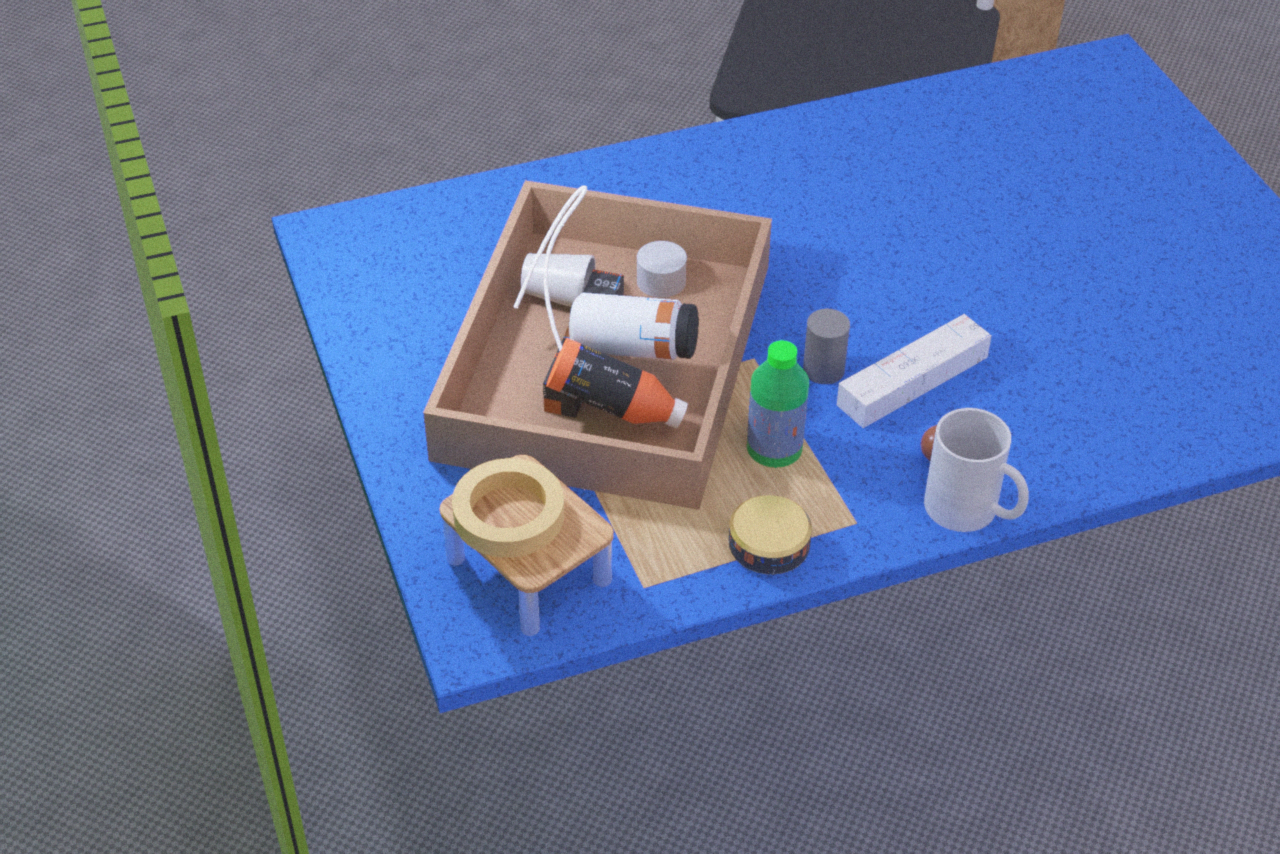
Operator: How far would I have to move to get from the bottle at (777, 408) to the jar at (635, 326) in a straight line (m)?
Robot: 0.18
Operator: Report the point-to-point distance between the cylinder at (661, 269) and the box at (913, 370). (in m)
Robot: 0.32
Operator: Please report the distance between the lens and the jar at (635, 326). (in m)
Robot: 2.06
Operator: I'm wondering how far the point at (633, 306) is from the point at (672, 463). (in m)
Robot: 0.19
Operator: What's the z-distance of the point at (521, 332) from the camera (m)?
Robot: 2.21
Operator: Looking at this photo, what's the depth of the cylinder at (661, 269) (m)?
Robot: 2.23
Operator: Which is the more distant of the box at (913, 370) and the point at (1054, 731)?
Robot: point at (1054, 731)
Operator: How far from the camera would you say the bottle at (777, 408) is (m)?
Robot: 2.01
